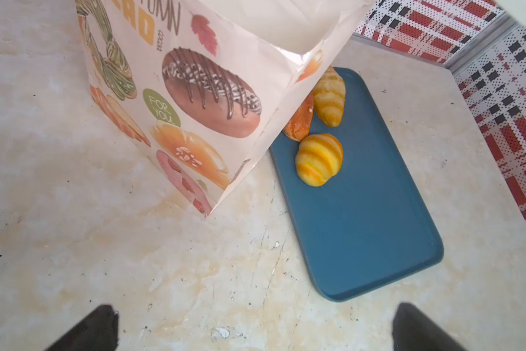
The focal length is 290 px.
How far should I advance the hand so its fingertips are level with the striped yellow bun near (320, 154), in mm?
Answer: Approximately 311 mm.
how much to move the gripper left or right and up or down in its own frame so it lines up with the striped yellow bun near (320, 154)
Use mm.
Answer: The sideways and vertical offset from the gripper's axis to the striped yellow bun near (320, 154) is 100 mm right and 94 mm down.
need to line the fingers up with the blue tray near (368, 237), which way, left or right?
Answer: right
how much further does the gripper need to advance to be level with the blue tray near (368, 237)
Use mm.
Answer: Roughly 278 mm.
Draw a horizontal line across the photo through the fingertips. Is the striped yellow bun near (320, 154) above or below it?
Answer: In the photo, the striped yellow bun near (320, 154) is above the fingertips.
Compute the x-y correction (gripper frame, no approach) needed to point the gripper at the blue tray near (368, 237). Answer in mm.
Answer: In the end effector's frame, pointing the fingers straight at the blue tray near (368, 237) calls for a shift of 177 mm right and 210 mm down.
